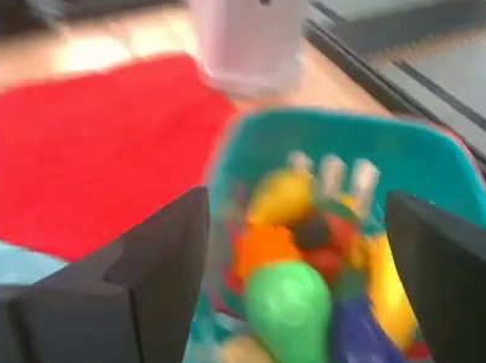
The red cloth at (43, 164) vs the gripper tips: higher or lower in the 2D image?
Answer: higher
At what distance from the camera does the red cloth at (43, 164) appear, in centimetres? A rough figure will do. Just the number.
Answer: 36
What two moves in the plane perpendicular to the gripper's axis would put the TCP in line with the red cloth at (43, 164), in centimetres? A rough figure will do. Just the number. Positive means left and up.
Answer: (21, -8)
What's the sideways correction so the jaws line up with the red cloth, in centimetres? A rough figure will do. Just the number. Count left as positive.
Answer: 21
